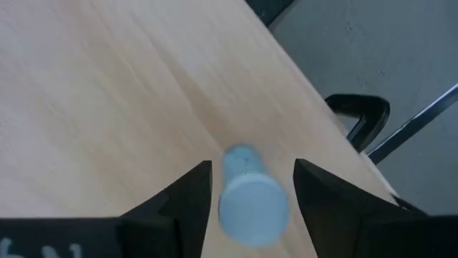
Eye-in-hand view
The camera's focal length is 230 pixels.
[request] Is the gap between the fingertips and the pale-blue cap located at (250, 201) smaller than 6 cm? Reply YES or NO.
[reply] YES
